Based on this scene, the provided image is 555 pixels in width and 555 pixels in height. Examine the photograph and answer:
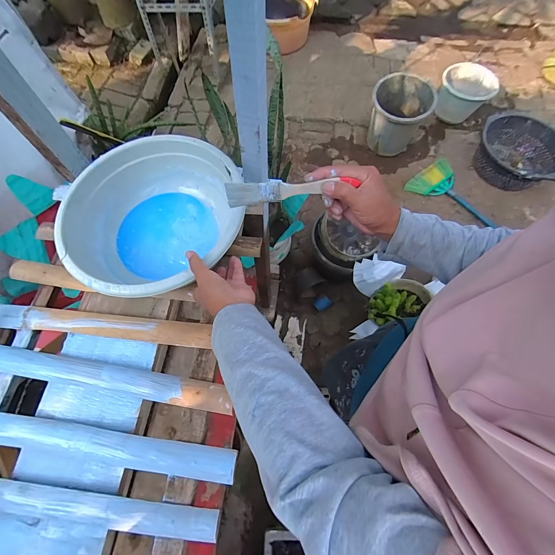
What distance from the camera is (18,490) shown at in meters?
0.434

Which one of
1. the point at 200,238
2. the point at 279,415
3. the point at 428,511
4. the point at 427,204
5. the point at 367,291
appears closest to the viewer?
the point at 428,511

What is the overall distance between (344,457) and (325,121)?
6.419ft

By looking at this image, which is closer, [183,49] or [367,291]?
[367,291]

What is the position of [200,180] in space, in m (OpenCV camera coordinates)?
(-0.155, -0.195, 0.584)

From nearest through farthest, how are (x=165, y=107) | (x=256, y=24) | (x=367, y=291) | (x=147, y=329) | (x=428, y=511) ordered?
(x=428, y=511) < (x=256, y=24) < (x=147, y=329) < (x=367, y=291) < (x=165, y=107)

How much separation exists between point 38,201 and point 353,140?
5.308 ft

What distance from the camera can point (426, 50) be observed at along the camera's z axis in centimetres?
209.7

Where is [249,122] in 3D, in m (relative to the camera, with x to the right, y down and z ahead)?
(-0.042, -0.236, 0.442)

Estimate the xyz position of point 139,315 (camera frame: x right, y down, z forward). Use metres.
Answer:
(-0.255, 0.070, 0.538)

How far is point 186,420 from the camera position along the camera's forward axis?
0.457 metres

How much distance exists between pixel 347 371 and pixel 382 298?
1.885ft

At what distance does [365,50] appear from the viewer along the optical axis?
6.984 ft

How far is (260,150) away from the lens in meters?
0.488

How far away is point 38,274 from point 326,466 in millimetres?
612

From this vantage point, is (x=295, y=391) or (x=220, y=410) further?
(x=220, y=410)

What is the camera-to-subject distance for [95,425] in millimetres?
474

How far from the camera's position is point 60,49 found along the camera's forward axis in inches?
78.21

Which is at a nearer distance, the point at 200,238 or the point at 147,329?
the point at 147,329

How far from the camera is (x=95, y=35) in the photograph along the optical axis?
2.009 metres

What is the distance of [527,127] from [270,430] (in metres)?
2.097

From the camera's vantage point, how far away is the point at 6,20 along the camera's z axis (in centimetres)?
78.7

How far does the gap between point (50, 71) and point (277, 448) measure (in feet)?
4.166
